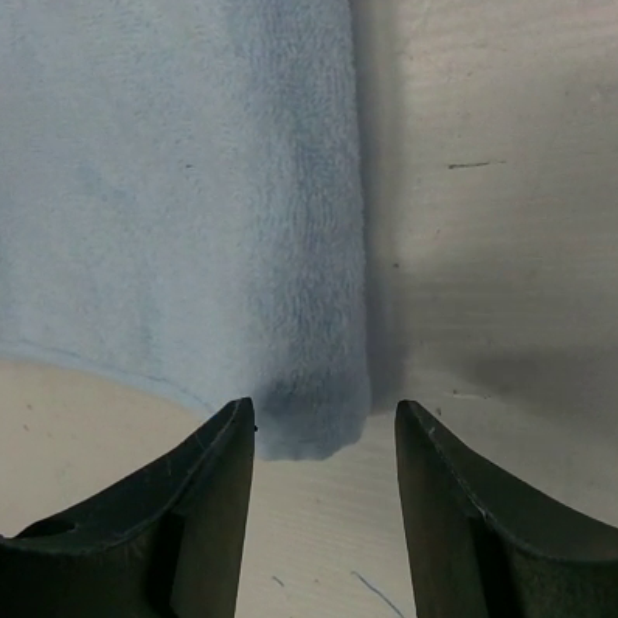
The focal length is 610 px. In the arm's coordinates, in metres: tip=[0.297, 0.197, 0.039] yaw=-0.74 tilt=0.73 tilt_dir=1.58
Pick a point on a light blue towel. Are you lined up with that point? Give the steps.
Light blue towel: pixel (90, 160)
Where the gripper would land if lowered vertically: (385, 368)
Offset right in the image ~ -0.111 m
Offset up in the image ~ 0.053 m
Image right, in the arm's axes = (cos(yaw), sin(yaw)) = (cos(-0.74), sin(-0.74)) = (0.738, -0.674)
Image up, in the arm's axes = (-sin(yaw), cos(yaw)) = (0.674, 0.738)
Move = offset right * image right + offset up * image up = -0.111 * (0.738, -0.674) + 0.053 * (0.674, 0.738) = (-0.046, 0.114) m
Goal = tip + move = (0.297, 0.197) + (-0.046, 0.114) = (0.251, 0.311) m
Length of the move = sqrt((-0.046)**2 + 0.114**2) = 0.123 m
Lined up (within 0.02 m)? 0.123 >= 0.02, so no
